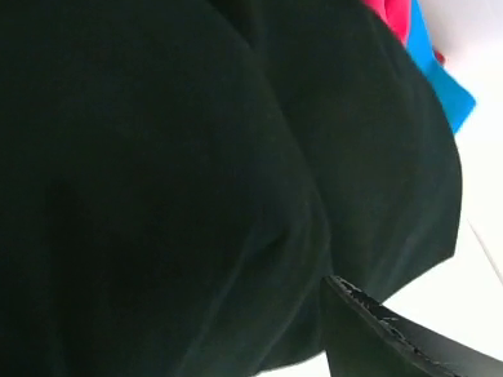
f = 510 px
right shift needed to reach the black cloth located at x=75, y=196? no
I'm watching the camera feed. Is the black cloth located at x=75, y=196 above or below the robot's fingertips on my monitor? above
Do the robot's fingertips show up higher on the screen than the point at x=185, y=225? no
